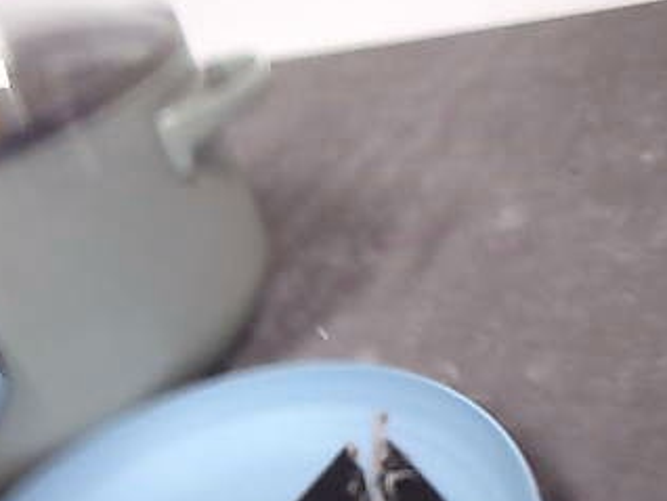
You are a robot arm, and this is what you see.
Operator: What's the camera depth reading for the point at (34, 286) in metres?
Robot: 0.340 m
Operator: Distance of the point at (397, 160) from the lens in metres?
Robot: 0.596 m
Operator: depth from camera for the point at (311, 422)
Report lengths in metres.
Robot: 0.361 m
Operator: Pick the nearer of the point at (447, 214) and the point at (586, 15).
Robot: the point at (447, 214)
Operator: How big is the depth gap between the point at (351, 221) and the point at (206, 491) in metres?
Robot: 0.186 m
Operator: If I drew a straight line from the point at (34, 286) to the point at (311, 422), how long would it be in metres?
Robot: 0.113 m
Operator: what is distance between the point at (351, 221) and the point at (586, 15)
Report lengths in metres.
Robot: 0.331 m
